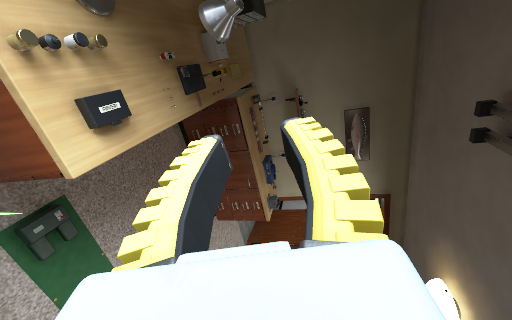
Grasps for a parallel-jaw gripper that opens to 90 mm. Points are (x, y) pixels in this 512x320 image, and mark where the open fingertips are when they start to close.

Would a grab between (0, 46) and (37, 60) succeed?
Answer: No

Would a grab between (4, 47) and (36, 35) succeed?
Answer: Yes

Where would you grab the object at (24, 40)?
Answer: [[8, 27], [33, 53]]

